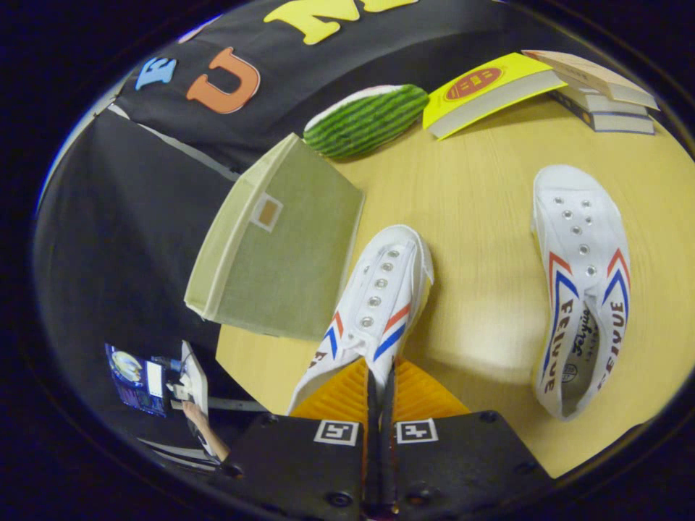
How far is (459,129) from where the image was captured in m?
0.299

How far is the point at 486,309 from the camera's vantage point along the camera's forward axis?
181 mm

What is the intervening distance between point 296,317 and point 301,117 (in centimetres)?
73.9

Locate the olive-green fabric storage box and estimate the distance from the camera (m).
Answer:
(280, 252), 0.256 m

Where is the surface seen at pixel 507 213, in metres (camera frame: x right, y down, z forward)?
(0.171, -0.061, 0.204)

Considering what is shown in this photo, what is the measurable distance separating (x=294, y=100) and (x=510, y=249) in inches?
30.69

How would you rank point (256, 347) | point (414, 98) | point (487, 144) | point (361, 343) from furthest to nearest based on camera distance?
point (256, 347) → point (414, 98) → point (487, 144) → point (361, 343)

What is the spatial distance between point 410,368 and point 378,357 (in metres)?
0.021

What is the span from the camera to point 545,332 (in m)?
0.130

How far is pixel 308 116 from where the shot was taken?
628mm

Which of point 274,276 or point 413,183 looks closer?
point 274,276

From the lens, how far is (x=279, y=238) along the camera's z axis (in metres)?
0.256

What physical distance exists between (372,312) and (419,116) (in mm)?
454

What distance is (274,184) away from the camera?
0.252m

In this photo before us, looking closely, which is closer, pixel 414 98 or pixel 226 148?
pixel 414 98

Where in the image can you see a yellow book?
[486,90]

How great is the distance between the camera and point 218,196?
898 millimetres

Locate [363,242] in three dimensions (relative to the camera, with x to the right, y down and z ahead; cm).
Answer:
(2.3, -3.2, 34.7)

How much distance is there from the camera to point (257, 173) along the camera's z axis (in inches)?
14.76

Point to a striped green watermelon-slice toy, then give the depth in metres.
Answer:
(367, 119), 0.359 metres
